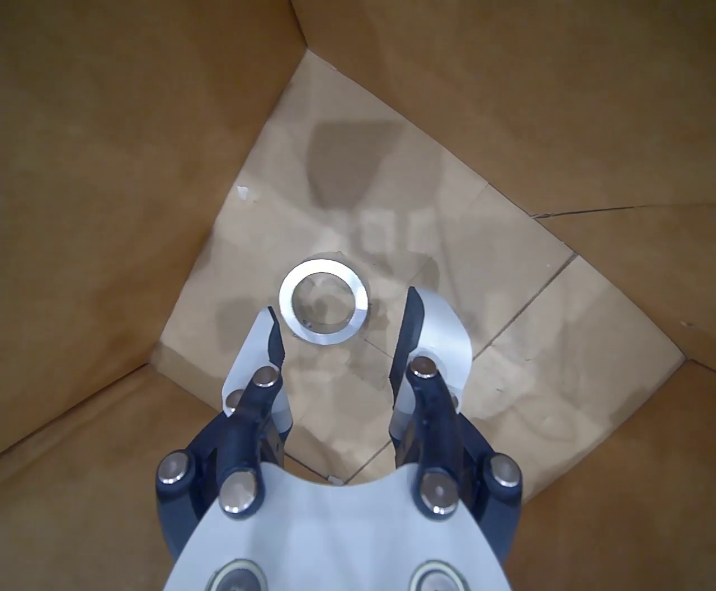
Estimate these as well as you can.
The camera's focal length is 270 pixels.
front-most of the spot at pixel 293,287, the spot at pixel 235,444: the spot at pixel 235,444
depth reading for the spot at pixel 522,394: 17.6 centimeters
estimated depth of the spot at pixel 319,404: 18.9 centimeters
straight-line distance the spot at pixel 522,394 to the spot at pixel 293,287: 16.3 centimeters
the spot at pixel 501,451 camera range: 18.7 centimeters
